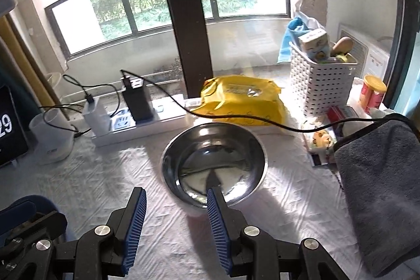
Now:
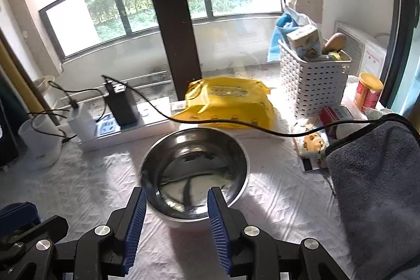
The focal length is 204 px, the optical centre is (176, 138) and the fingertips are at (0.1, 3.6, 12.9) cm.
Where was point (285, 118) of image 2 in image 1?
[295, 117]
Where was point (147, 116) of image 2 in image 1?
[163, 112]
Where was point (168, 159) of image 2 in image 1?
[189, 151]
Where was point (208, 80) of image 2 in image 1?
[222, 78]
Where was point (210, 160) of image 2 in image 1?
[229, 154]
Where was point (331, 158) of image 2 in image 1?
[339, 154]
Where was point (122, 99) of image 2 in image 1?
[139, 94]
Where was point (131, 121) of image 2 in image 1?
[147, 117]
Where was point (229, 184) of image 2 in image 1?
[247, 176]
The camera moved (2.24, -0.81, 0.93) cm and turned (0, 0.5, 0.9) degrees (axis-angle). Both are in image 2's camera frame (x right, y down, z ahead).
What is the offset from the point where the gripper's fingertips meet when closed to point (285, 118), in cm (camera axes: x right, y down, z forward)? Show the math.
Match in image 1: (295, 117)
Lens distortion: too large to triangulate
Depth ≈ 30.3 cm
Right of the camera ≈ 18.2 cm
Down from the camera ≈ -3.2 cm
From the fingertips = (right, down, depth) - fingertips = (18.2, -3.2, 30.3) - (0.1, 3.6, 12.9) = (18.1, -6.8, 17.4) cm
Between the fingers? no
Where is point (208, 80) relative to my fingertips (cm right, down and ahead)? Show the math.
Match in image 1: (222, 78)
Lens distortion: too large to triangulate
Depth ≈ 30.9 cm
Right of the camera ≈ 5.0 cm
Down from the camera ≈ -9.1 cm
From the fingertips = (right, down, depth) - fingertips = (5.0, -9.1, 30.9) - (0.1, 3.6, 12.9) = (4.9, -12.7, 18.0) cm
Between the fingers? no
